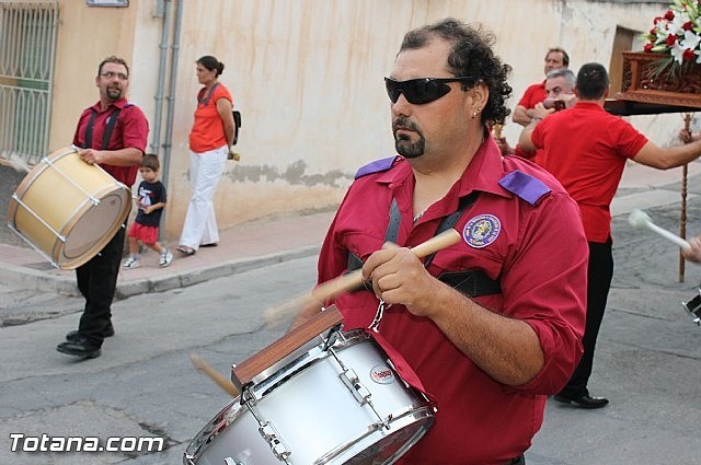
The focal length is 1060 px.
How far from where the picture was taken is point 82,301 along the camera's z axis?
8.95 metres

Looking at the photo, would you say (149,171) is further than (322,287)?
Yes

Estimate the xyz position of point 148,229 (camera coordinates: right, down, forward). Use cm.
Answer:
(-186, -3, 973)

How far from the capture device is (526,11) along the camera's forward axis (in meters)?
15.3

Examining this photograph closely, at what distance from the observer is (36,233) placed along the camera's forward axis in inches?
255

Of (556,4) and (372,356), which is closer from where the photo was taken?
(372,356)

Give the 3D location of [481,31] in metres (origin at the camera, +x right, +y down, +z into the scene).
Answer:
(0.36, -0.56, 2.92)

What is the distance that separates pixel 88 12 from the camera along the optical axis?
1058cm

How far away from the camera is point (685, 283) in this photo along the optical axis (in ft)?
31.2

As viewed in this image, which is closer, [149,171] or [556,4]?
[149,171]

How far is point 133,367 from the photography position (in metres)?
6.82

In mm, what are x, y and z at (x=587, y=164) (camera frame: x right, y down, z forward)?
(1350, -387, 6031)

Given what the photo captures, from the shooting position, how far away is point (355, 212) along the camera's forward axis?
2918mm

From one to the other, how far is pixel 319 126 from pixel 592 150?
6543mm

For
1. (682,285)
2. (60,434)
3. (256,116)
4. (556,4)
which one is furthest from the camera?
(556,4)

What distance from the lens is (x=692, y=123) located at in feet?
59.5

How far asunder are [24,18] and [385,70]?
425 centimetres

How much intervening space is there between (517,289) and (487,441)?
1.33 feet

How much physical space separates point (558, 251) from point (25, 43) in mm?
9955

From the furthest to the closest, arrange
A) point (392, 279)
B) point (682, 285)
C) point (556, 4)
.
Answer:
point (556, 4) → point (682, 285) → point (392, 279)

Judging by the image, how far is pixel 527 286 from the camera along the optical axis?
2.59m

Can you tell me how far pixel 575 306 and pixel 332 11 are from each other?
9902 millimetres

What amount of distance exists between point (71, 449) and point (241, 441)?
3103 millimetres
